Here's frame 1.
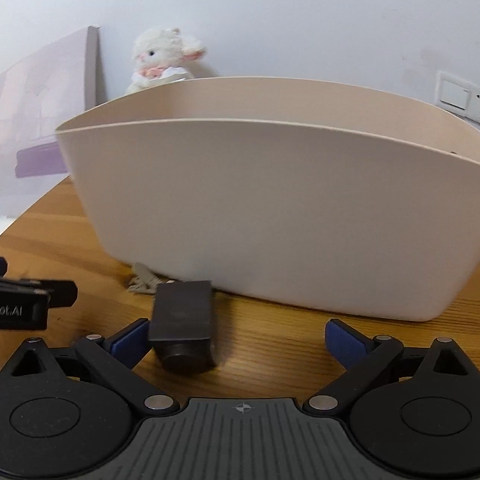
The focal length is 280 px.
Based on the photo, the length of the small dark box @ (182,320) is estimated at 51 millimeters.
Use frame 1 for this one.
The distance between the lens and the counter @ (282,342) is 156 millimeters.
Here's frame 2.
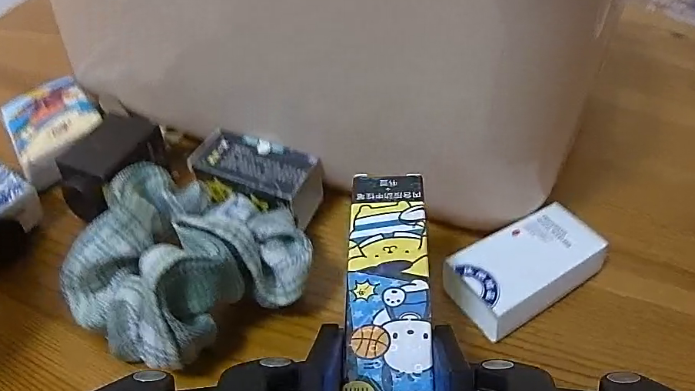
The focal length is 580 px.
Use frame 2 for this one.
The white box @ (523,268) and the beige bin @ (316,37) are 109 millimeters apart.
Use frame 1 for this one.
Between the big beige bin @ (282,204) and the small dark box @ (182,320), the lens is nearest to the big beige bin.
